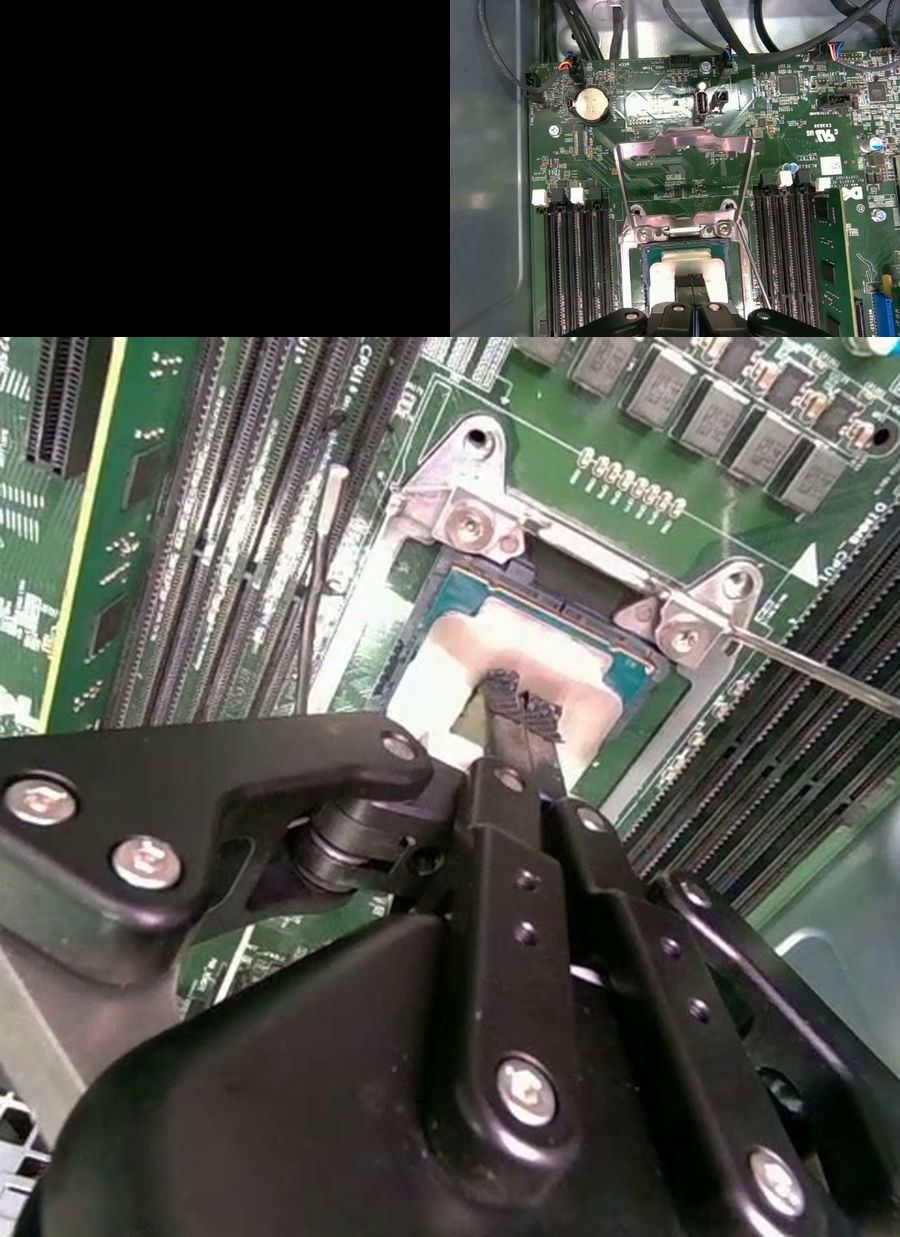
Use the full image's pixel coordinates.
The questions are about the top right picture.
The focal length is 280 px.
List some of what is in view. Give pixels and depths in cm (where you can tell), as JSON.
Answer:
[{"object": "round silver coin battery", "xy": [591, 105], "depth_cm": 16.7}, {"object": "green circuit board", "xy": [788, 120], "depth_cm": 17.7}, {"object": "cpu cover", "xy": [685, 143]}]

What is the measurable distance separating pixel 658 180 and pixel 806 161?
0.092 metres

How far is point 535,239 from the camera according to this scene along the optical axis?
0.162m

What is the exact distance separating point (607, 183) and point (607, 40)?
0.101 metres

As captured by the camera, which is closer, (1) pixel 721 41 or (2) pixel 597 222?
(2) pixel 597 222

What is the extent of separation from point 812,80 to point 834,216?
88 millimetres

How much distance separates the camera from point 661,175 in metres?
0.170

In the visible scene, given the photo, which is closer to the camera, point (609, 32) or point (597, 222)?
point (597, 222)

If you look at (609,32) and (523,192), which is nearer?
(523,192)

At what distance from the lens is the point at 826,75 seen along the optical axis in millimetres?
180

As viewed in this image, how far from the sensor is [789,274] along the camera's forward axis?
0.164 meters

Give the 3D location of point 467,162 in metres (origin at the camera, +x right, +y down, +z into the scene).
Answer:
(-0.089, -0.003, 0.119)

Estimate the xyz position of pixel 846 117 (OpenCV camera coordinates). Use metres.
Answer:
(0.109, -0.032, 0.178)

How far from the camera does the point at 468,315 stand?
0.113 m

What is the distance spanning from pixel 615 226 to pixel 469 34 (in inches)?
4.66

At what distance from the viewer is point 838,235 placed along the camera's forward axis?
5.61 inches

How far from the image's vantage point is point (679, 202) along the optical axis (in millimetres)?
169

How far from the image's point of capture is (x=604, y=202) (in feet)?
0.545
